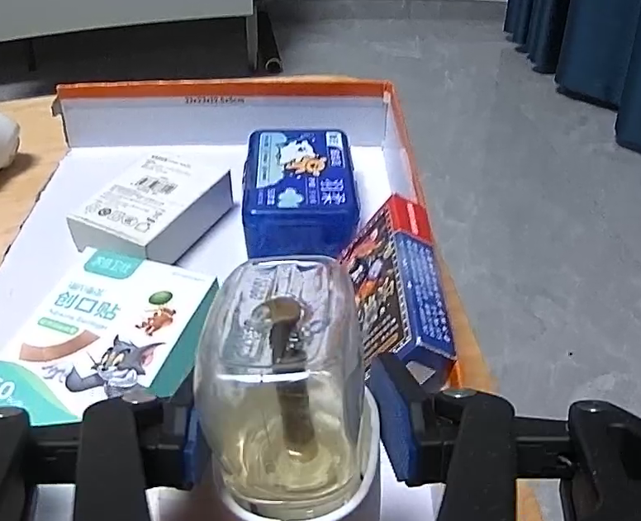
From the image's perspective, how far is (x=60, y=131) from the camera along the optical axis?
1.446 ft

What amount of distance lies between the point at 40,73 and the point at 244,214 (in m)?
1.432

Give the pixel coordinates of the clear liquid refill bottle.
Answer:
(286, 386)

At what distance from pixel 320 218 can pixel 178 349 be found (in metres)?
0.104

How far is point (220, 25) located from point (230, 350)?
5.586 ft

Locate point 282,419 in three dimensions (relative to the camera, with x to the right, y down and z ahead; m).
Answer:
(-0.006, 0.026, 0.100)

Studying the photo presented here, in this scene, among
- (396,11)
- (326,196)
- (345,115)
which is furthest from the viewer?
(396,11)

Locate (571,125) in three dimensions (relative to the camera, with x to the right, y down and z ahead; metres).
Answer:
(0.567, -0.297, 1.285)

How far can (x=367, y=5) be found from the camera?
1.706 m

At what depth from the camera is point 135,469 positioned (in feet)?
0.244

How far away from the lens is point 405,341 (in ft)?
0.691

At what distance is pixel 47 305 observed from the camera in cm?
24.9

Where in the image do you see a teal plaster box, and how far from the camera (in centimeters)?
(100, 337), 23.6 centimeters

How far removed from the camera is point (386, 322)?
227mm

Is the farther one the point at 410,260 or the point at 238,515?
the point at 410,260

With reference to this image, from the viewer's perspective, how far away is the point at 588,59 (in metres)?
1.309

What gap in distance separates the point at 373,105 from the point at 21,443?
1.135 ft

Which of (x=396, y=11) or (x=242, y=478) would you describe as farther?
(x=396, y=11)

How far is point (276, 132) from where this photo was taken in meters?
0.361
